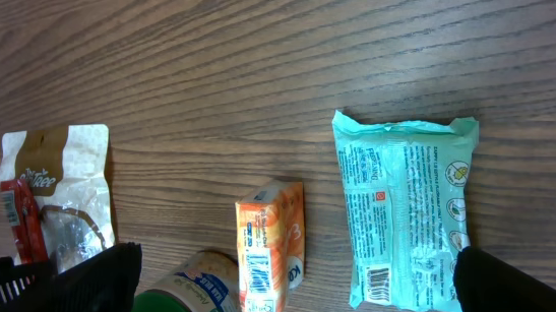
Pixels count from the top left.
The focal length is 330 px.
The side offset from the fingertips to the tan plastic snack pouch at pixel (54, 157) works out to 8.9 inches left.
Horizontally, the green lid is offset from the gripper to the left.
The gripper, to aim squarely at the green lid, must move in the image down.
In the pointing direction, the distance still to close between the jaws and the barcode at pixel (377, 274) is 2.9 inches.
To be level with the orange packet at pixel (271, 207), the gripper must still advance 3.2 inches.
